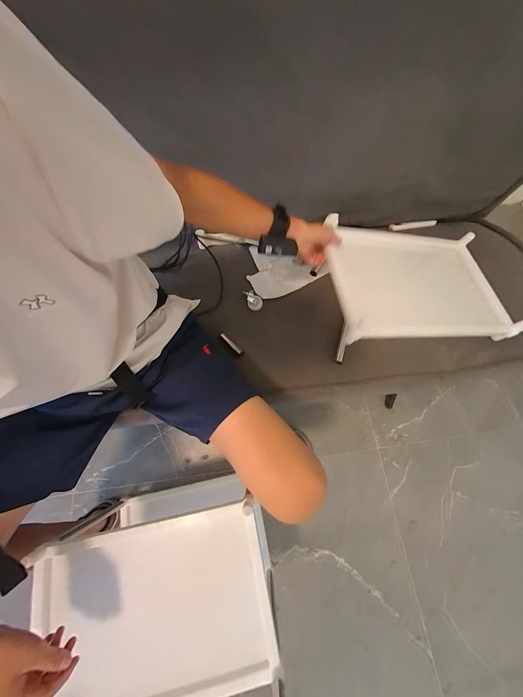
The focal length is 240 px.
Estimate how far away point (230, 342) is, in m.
0.59
